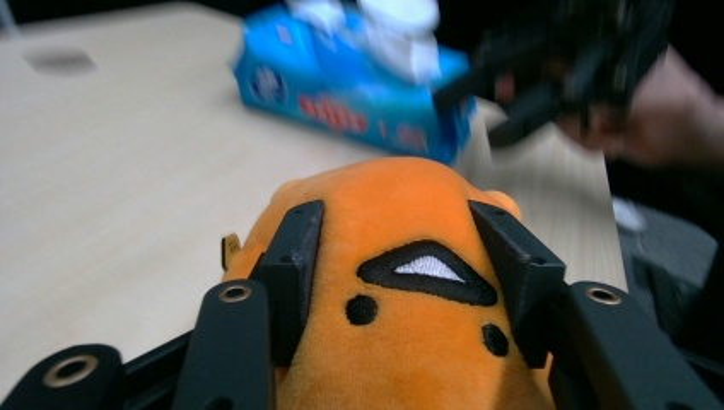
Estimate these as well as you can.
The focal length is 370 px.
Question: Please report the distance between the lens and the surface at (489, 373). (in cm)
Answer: Somewhere near 6.9 cm.

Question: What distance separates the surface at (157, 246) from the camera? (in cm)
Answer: Depth: 20.8 cm.

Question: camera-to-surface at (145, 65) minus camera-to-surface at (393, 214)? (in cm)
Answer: Roughly 28.2 cm.

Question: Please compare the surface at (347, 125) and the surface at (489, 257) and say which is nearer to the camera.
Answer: That's the surface at (489, 257).

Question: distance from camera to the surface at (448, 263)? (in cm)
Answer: 8.5 cm, roughly.

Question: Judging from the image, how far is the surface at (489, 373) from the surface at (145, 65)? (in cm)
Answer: ~42.9 cm

